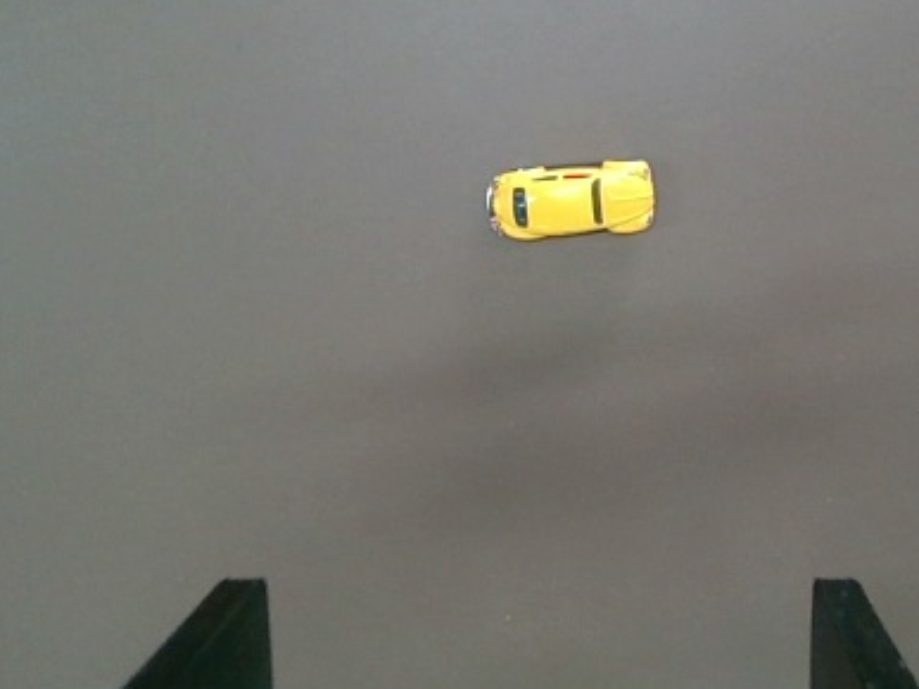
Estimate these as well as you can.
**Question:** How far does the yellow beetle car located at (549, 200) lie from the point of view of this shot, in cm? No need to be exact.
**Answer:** Maybe 59cm.

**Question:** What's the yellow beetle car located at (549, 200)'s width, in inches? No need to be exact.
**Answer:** I'd say 2in.

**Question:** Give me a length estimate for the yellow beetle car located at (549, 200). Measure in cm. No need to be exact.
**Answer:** About 11cm, I think.

